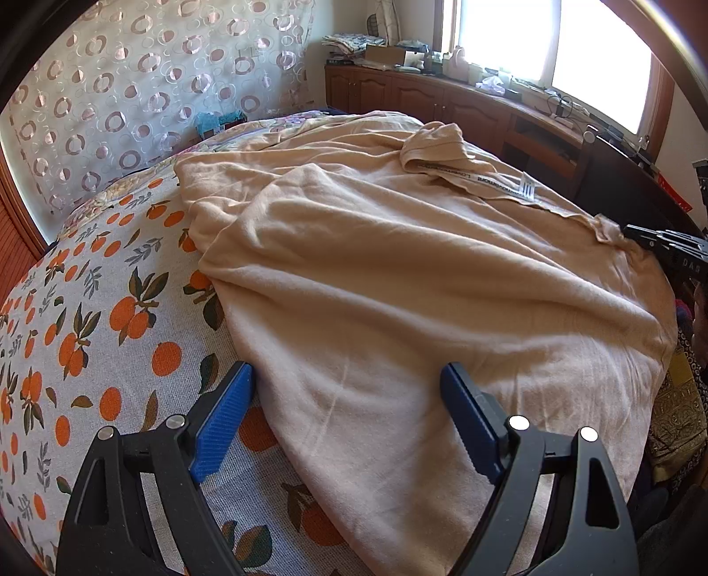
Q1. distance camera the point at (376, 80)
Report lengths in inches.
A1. About 52.6 inches.

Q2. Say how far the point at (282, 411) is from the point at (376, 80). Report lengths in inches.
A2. About 75.1 inches.

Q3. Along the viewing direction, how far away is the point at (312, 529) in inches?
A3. About 3.2 inches.

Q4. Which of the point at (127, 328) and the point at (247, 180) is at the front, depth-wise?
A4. The point at (127, 328).

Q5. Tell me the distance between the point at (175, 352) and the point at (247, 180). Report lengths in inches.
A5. About 5.4 inches.

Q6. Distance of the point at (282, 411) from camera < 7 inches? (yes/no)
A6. Yes.

